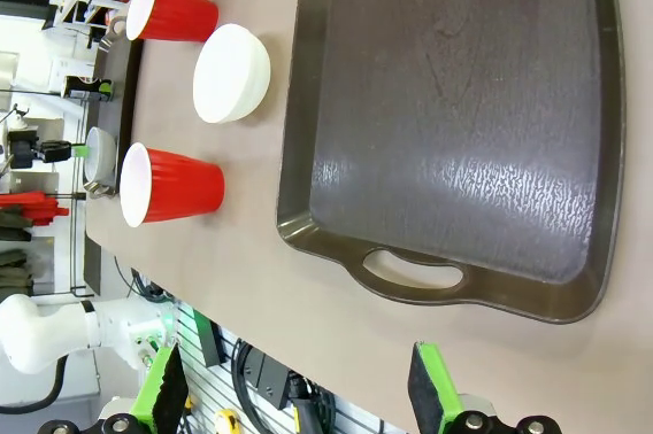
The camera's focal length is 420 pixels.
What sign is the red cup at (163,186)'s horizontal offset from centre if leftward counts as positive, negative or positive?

positive

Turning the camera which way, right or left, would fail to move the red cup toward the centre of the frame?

right

